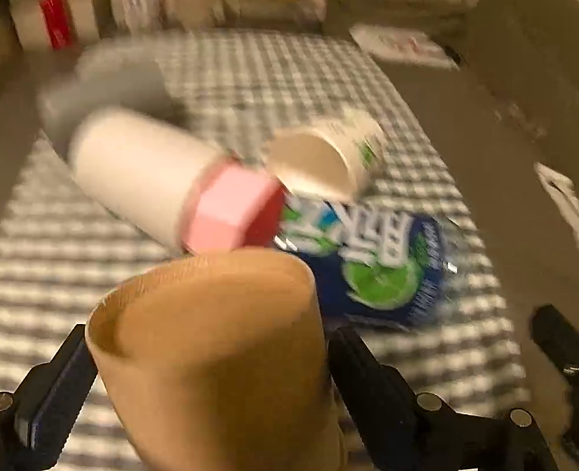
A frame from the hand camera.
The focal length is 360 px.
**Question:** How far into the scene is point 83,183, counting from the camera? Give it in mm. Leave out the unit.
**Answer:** 197

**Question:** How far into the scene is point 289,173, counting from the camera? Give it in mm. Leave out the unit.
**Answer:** 236

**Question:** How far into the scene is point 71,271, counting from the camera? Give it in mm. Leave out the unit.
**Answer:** 198

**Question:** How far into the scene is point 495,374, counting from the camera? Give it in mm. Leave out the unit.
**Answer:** 205

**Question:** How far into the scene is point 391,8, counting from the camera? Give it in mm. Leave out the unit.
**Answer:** 972

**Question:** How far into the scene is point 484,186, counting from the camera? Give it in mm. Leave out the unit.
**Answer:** 640

